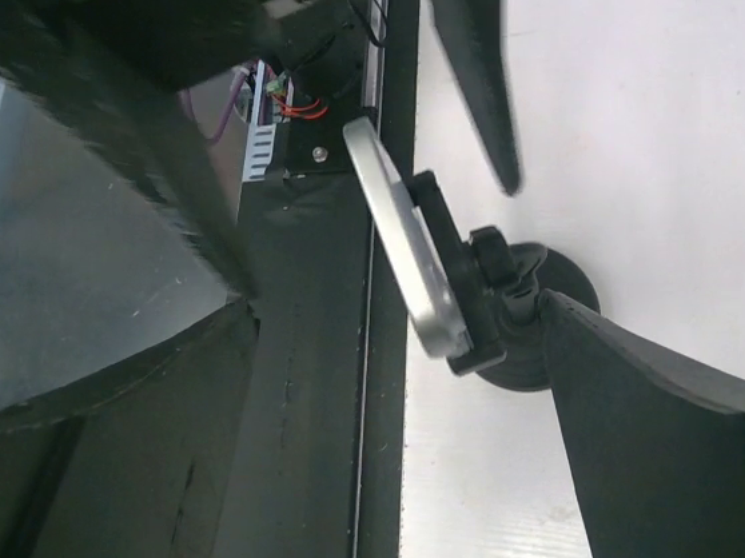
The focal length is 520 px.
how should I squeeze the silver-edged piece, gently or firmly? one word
Gently
Given the gripper's current pointing direction, how far ahead of the fingertips is the point seen at [401, 240] in centimetres?
Around 0.5 cm to go.
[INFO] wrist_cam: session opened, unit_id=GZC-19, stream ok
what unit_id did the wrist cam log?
GZC-19
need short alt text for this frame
Gripper jaws around a small mounted object
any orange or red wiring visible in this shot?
Yes, near the top
For alignment with the point seen at [401, 240], what lateral step should the arm take in centimetres?
I'd say 0.1 cm right.
